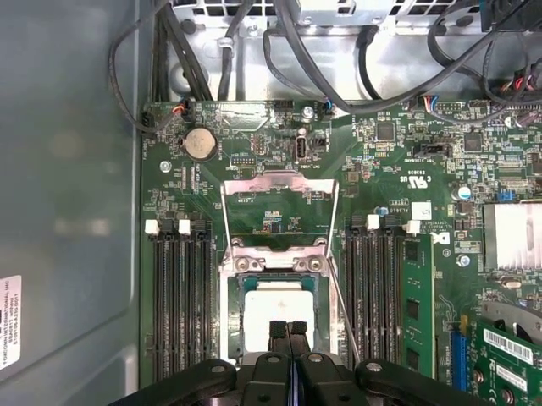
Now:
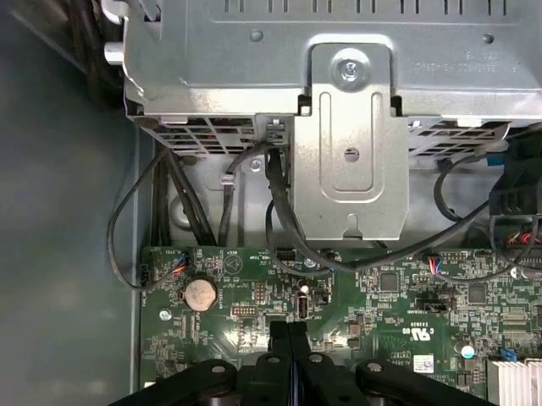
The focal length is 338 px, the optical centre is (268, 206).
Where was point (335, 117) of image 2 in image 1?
out of view
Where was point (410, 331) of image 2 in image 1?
[407, 179]
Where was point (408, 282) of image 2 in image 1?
[405, 131]
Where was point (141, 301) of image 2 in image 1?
[141, 154]
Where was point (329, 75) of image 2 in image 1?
out of view
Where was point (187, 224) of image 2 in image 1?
[187, 88]
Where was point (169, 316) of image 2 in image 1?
[170, 168]
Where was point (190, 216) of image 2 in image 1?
[190, 76]
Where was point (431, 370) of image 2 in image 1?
[429, 217]
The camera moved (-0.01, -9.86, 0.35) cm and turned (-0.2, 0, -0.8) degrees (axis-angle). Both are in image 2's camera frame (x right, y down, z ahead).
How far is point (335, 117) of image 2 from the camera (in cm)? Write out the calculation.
In image 1: out of view, so can't triangulate
Estimated depth: about 14.2 cm
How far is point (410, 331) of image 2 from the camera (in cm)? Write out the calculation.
In image 1: (407, 179)
Lens distortion: small
Without the rotation = (407, 179) rotated by (0.2, 0, 0.8) degrees = (407, 180)
Parallax in y = 180 - 331 = -151 px
Pixels from centre = 180 - 206 = -26 px
Depth = (focal length * move down - pixels from centre * move ahead) / parallax = (338 * (-9.86) - (-26) * 0.35) / (-151) = (-3332.68 - (-9.1)) / (-151) = -3323.58 / (-151) = 22.0 cm
